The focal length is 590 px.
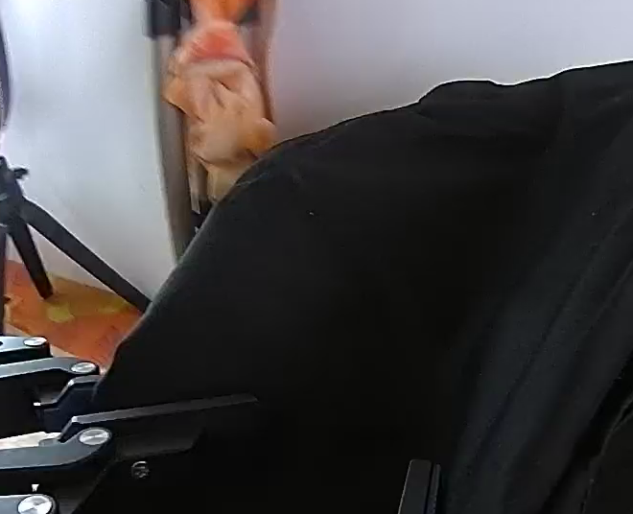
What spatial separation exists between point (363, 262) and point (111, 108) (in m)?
0.312

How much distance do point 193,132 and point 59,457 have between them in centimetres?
20.0

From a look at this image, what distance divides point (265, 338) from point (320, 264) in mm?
25

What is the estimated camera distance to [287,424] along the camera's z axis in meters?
0.155

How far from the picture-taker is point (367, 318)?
0.510 ft

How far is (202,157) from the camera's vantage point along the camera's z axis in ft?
0.949

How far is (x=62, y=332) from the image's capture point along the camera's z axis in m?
0.523

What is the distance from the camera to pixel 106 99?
401 mm

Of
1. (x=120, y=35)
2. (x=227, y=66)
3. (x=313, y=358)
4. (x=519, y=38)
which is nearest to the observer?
(x=313, y=358)

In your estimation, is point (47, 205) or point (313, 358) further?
point (47, 205)

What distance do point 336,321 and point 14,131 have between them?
461 mm

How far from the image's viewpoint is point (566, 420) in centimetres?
9.0

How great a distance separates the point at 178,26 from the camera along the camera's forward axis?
10.98 inches

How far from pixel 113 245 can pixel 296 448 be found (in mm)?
392

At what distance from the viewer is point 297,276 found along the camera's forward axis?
16.6cm

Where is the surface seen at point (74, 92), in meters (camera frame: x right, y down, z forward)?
(-0.189, -0.125, 0.415)

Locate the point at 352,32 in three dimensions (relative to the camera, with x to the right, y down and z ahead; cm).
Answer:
(1.3, -11.0, 27.8)

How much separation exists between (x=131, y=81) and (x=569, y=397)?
36.2 centimetres

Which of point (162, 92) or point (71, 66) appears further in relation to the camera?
point (71, 66)

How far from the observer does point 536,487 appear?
8.6cm

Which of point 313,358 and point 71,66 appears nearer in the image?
point 313,358

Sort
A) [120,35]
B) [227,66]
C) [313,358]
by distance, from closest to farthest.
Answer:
[313,358]
[227,66]
[120,35]

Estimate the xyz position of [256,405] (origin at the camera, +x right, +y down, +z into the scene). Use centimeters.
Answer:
(-1.7, 3.9, 15.7)
